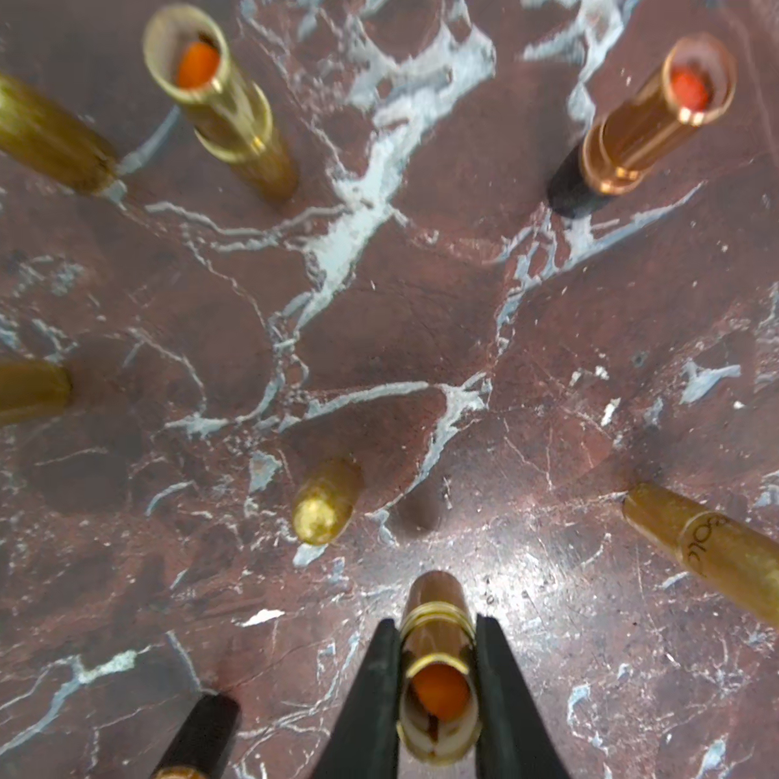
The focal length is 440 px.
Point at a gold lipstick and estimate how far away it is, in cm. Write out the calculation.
Location: (768, 580)
Endpoints: (721, 593), (757, 533)
Size in the image = sqrt((757 - 721)^2 + (593 - 533)^2) = 70 px
True size: about 1.8 cm
Depth = focal length * true size / size in the image = 440 * 1.8 / 70 = 11.3 cm
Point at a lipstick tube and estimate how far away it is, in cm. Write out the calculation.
Location: (630, 139)
Endpoints: (561, 214), (727, 51)
Size in the image = sqrt((727 - 561)^2 + (214 - 51)^2) = 233 px
True size: about 6.2 cm
Depth = focal length * true size / size in the image = 440 * 6.2 / 233 = 11.7 cm
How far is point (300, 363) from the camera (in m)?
0.151
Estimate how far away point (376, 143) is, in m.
0.148
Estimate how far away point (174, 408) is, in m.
0.148
